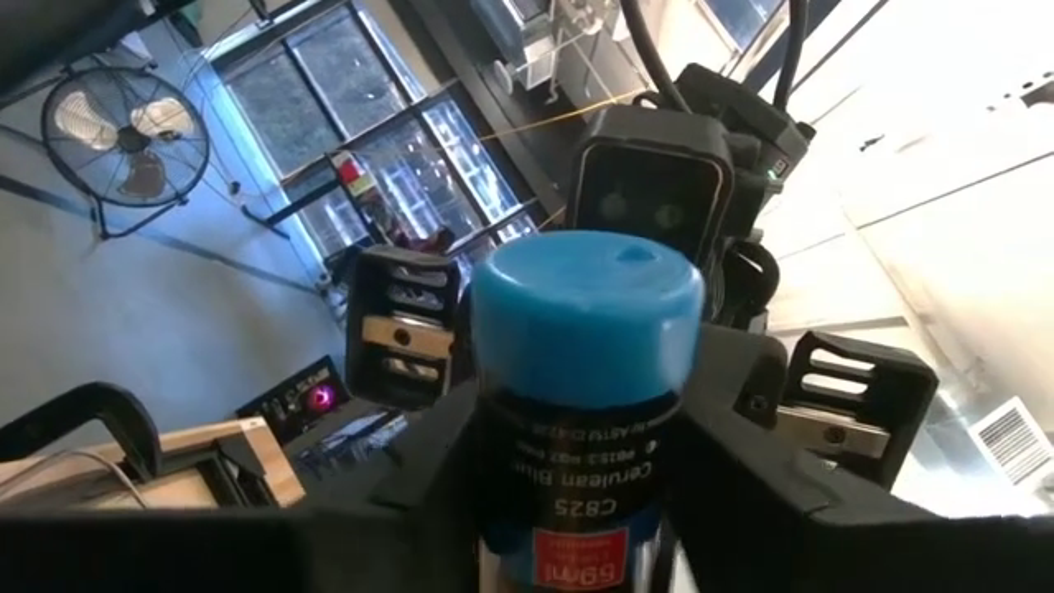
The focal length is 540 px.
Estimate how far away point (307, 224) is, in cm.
427.3
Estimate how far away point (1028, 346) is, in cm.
227.8
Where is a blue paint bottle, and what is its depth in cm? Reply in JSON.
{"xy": [587, 295], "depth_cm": 6.6}
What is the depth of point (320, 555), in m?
0.04
